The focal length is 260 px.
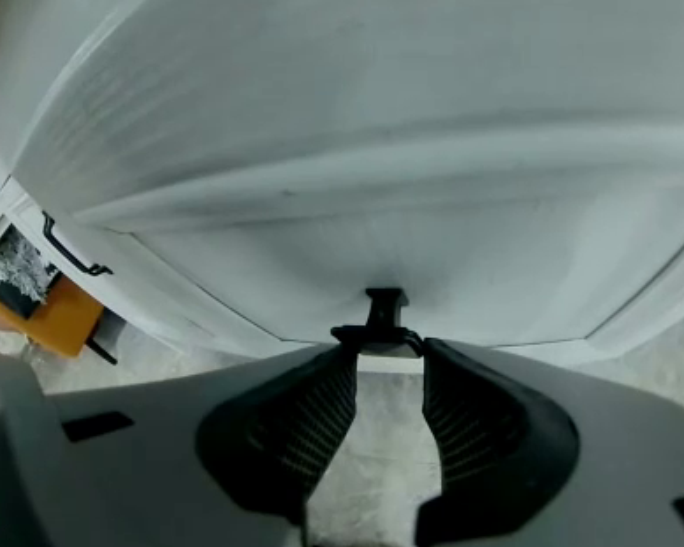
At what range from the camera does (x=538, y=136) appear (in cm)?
4.5

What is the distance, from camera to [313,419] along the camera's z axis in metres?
0.090

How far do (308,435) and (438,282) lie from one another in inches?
2.87

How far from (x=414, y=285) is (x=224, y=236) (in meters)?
0.080

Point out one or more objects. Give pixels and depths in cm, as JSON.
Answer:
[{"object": "white drawer", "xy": [415, 197], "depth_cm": 7.0}]

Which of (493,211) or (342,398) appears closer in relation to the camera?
(493,211)

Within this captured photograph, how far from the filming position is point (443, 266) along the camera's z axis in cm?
9.6

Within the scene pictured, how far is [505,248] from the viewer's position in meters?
0.082

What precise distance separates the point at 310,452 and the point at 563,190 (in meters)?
0.116

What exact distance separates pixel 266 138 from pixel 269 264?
6.2 centimetres

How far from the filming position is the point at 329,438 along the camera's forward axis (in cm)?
10.0

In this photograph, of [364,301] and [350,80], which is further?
[364,301]

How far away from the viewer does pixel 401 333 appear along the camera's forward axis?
10.2 cm

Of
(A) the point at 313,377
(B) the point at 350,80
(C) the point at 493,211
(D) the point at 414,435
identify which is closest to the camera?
(B) the point at 350,80

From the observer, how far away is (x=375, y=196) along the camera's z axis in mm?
73

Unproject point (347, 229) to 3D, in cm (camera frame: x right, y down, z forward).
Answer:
(0.2, -1.5, 8.9)

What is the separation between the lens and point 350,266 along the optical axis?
0.106 meters

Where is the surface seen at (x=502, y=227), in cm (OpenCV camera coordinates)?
(5.0, -1.3, 7.3)
